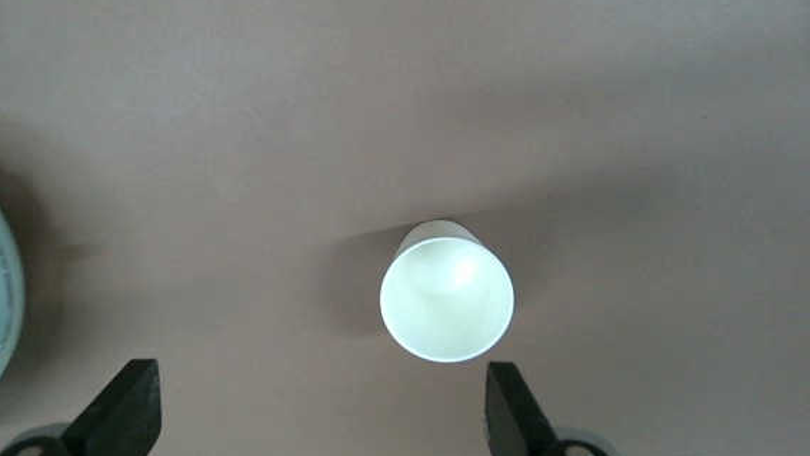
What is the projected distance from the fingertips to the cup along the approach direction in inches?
9.4 inches
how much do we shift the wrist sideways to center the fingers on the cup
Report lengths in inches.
3.0 inches right
